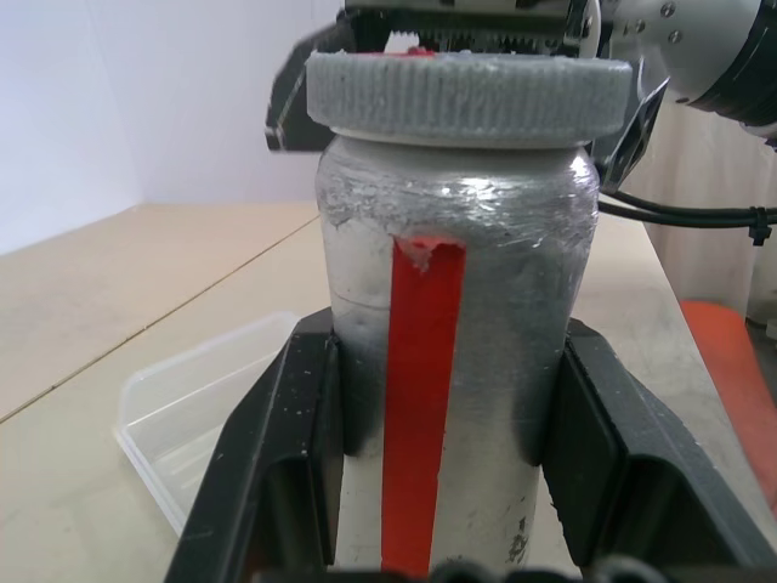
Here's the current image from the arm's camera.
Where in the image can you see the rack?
I can't tell, because I don't see any rack.
Where in the image do you see the jar, and how far from the camera (in cm)?
(x=452, y=352), 6.7 cm
Find the lid and give the pixel.
(x=468, y=95)
